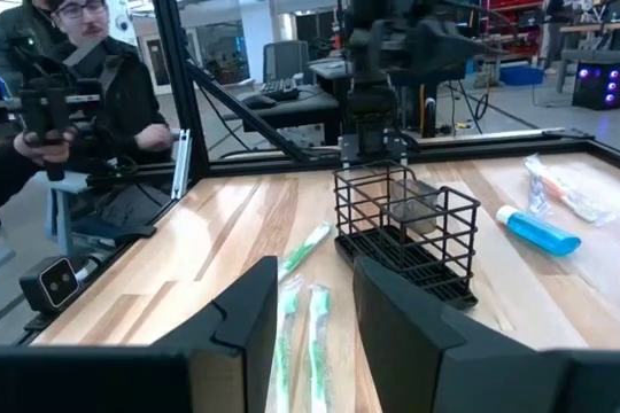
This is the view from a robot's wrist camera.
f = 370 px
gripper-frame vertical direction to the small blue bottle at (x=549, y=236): Down
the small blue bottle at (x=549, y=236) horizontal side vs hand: Right
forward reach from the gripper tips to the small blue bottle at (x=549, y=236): 10.3 inches
